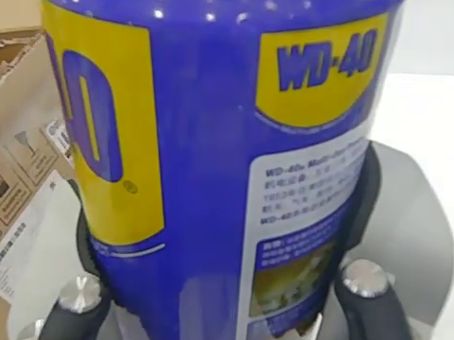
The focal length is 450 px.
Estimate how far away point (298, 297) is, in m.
0.096
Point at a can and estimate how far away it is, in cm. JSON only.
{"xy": [218, 126], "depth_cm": 6.8}
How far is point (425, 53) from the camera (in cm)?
177.8
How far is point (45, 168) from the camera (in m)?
0.338
